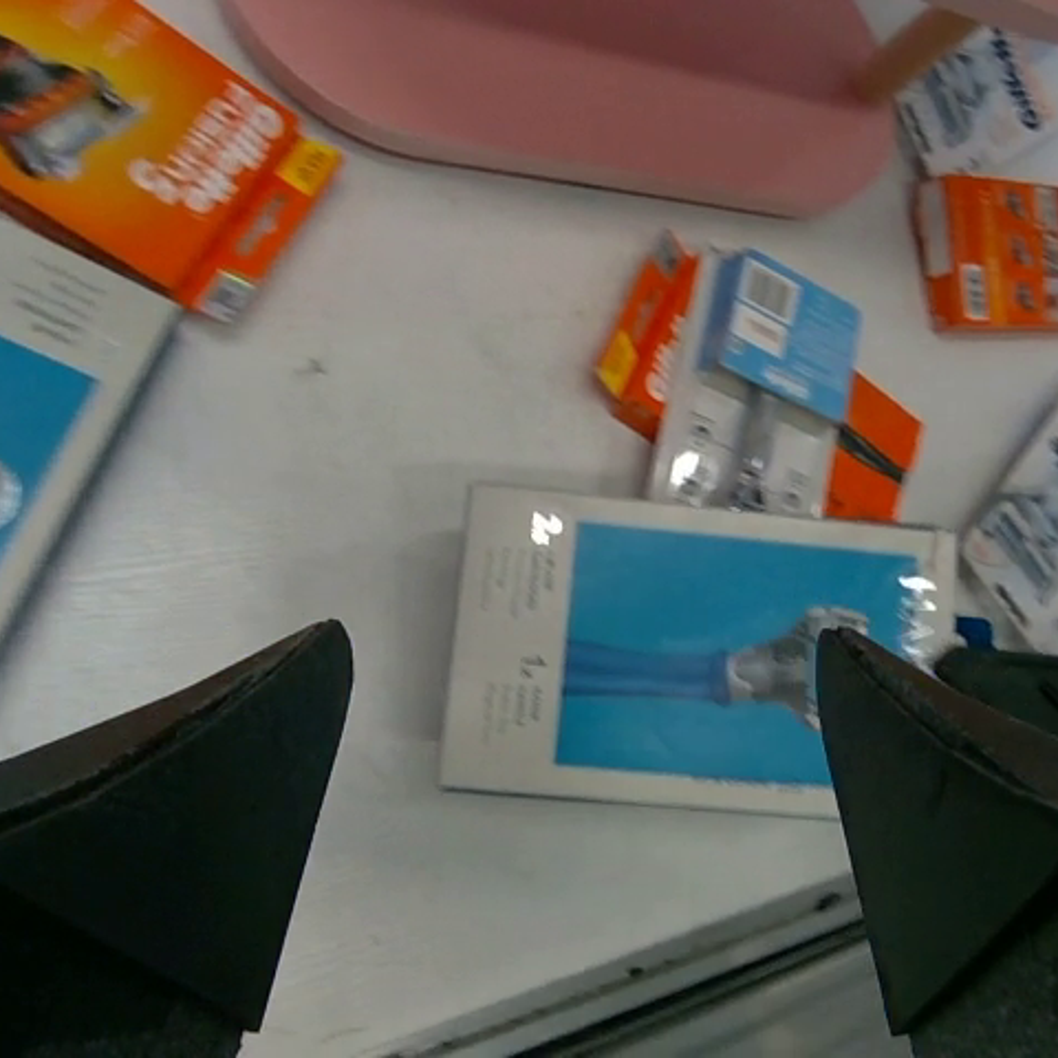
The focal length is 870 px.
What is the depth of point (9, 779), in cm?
8.1
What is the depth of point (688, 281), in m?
0.451
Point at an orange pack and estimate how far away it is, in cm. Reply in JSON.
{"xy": [82, 115], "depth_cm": 32.9}
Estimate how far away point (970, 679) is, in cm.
32.0
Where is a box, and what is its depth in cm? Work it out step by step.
Location: (1019, 254)
Edges: (1015, 182), (1018, 330)
Size in pixels = √((1018 - 1015)² + (330 - 182)²) = 148 px
Real size ≈ 10.0 cm
Depth = focal length · real size / size in pixels = 870 · 10.0 / 148 = 58.8 cm
